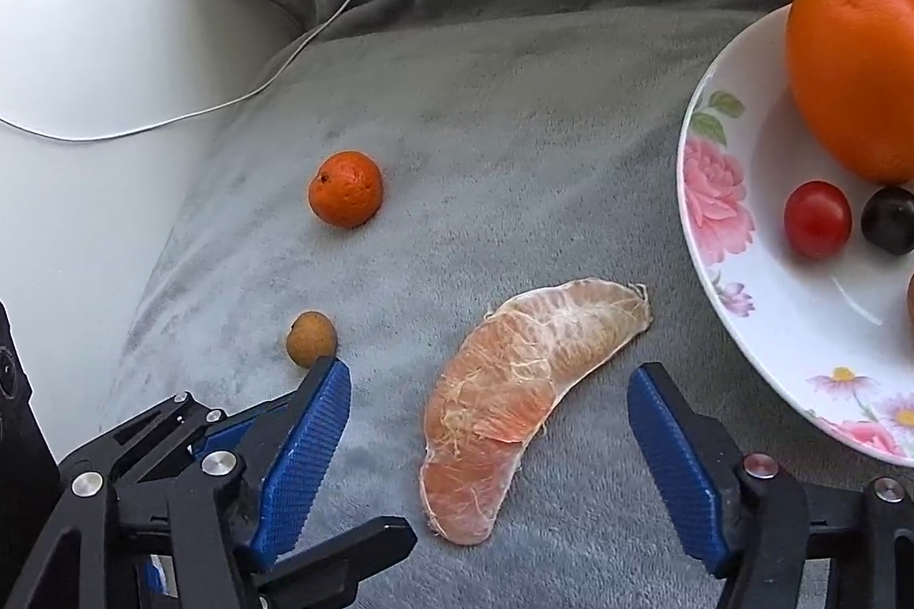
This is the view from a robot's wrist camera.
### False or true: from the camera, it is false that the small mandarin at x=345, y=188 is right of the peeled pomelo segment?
True.

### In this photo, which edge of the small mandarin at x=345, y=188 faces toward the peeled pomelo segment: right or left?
Right.

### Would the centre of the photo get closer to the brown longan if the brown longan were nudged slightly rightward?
Yes.

